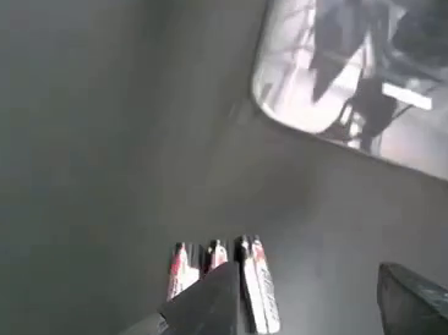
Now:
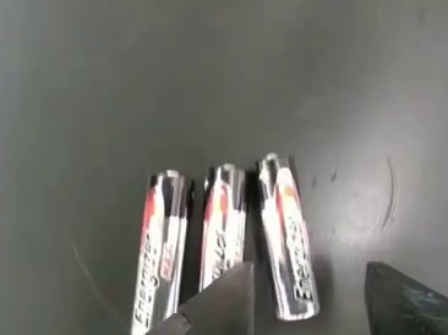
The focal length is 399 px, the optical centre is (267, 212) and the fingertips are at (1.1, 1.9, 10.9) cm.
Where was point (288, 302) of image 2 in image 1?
[265, 317]
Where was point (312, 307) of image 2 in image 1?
[279, 325]
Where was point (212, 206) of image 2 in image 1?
[214, 261]
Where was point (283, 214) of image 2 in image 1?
[257, 266]
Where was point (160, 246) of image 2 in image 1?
[183, 286]
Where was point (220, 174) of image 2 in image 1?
[219, 243]
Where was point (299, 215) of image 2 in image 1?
[269, 266]
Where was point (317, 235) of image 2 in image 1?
[279, 284]
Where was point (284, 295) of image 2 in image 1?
[263, 313]
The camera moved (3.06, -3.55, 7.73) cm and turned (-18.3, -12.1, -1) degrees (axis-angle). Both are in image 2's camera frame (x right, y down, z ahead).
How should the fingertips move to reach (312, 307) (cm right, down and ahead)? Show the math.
In image 1: (279, 325)
Lens distortion: small
Corrected for the turn = (279, 325) rotated by (18.3, 12.1, 1) degrees = (363, 196)
Disparity in y = 196 - 307 = -111 px
Pixels from centre = 196 - 212 = -16 px
Depth = (focal length * move down - pixels from centre * move ahead) / disparity = (399 * (-3.55) - (-16) * 7.73) / (-111) = (-1416.45 - (-123.68)) / (-111) = -1292.77 / (-111) = 11.6 cm
Right of the camera = (x - centre x) * depth / focal length = (312 - 267) * 11.6 / 399 = 1.3 cm
Down from the camera = (y - centre y) * depth / focal length = (307 - 212) * 11.6 / 399 = 2.8 cm
Offset = (right, down, depth) - fingertips = (1.3, 2.8, 11.6) - (1.1, 1.9, 10.9) = (0.2, 0.9, 0.7) cm
Would the fingertips close on that exact spot? maybe
